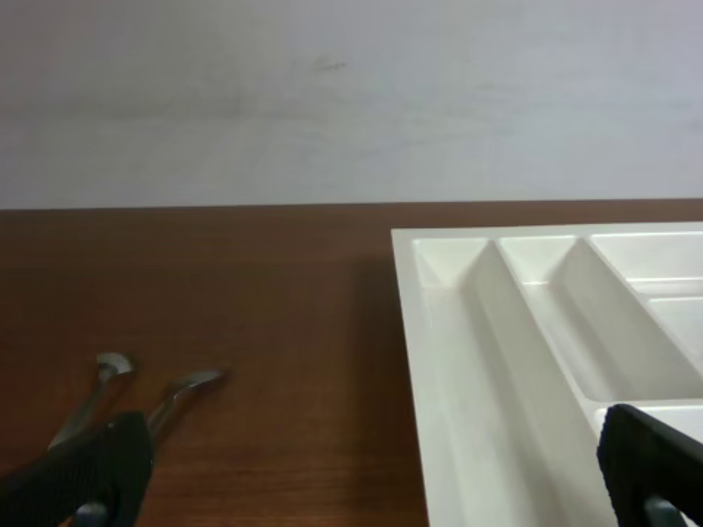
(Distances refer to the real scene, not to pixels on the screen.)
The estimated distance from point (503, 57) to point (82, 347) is 514 millimetres.
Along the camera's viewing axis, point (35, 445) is 309 millimetres out.
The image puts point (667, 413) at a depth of 247 millimetres.
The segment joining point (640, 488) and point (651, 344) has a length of 280 millimetres.
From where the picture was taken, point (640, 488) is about 80 millimetres away.
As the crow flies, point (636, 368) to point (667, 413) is 82 millimetres.
